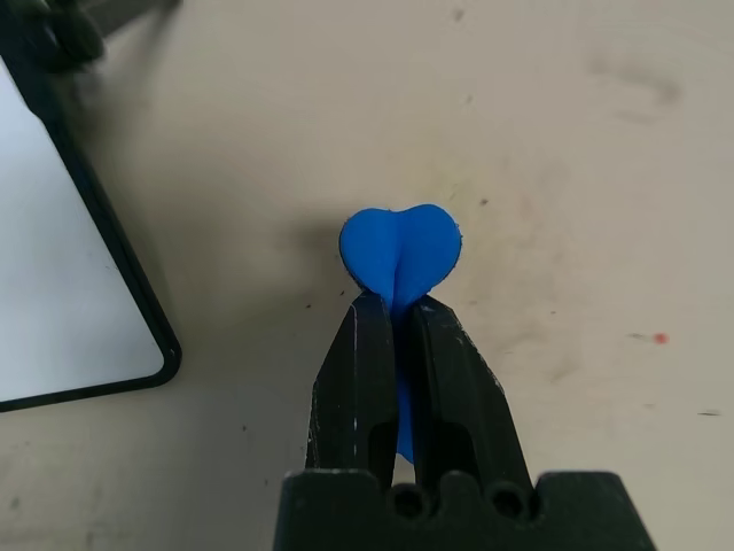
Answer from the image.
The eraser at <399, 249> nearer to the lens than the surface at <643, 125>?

Yes

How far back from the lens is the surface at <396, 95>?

The surface at <396, 95> lies at roughly 16.1 cm from the camera.

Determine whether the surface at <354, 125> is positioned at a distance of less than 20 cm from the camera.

Yes

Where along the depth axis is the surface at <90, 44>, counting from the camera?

The surface at <90, 44> is at a depth of 11.5 cm.

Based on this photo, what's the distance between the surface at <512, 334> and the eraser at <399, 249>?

The straight-line distance between the surface at <512, 334> and the eraser at <399, 249> is 5.1 cm.

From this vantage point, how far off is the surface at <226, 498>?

In this image, the depth of the surface at <226, 498> is roughly 14.5 cm.

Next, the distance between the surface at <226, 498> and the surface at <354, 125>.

The actual distance between the surface at <226, 498> and the surface at <354, 125> is close to 13.4 cm.

